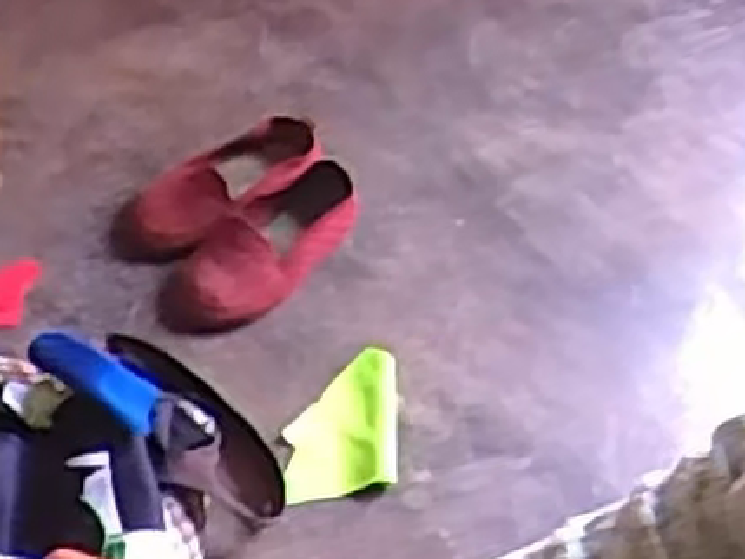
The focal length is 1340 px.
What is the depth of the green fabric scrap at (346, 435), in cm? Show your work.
Edge pixels: (364, 348), (364, 491)
Real size across the view: about 12.3 cm
Size in the image = 491 - 348 = 143 px
Distance = focal length * real size / size in the image = 1340 * 12.3 / 143 = 115.3 cm
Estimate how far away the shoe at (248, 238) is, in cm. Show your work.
Edge pixels: (167, 327), (348, 172)
Real size across the view: about 22.2 cm
Size in the image = sqrt((348 - 167)^2 + (327 - 172)^2) = 238 px
Distance = focal length * real size / size in the image = 1340 * 22.2 / 238 = 125.0 cm
